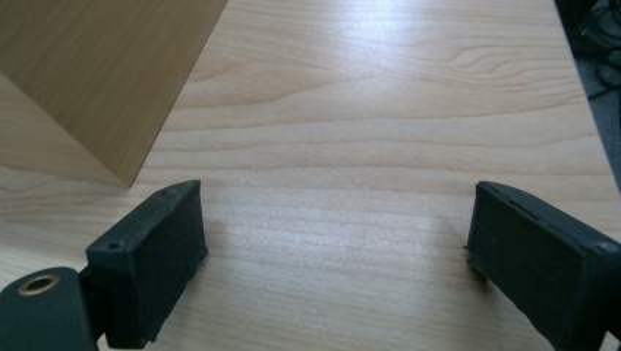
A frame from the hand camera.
Pixel column 289, row 246 is at a depth of 10.2cm.
The distance between the lens and pixel column 462, row 277 is 9.7cm.
distance from pixel column 473, row 176 to pixel column 41, row 65 is roughly 13.1cm
Pixel column 473, row 176 lies at roughly 11.4cm from the camera.
In the real scene, pixel column 467, row 164 and pixel column 462, row 277 are separated by 4.2cm, point to point.
In the real scene, pixel column 230, row 129 and pixel column 289, row 246 are separated by 5.2cm, point to point.
Along the depth axis, pixel column 467, row 164 lies beyond pixel column 535, row 294 by 5.1cm.
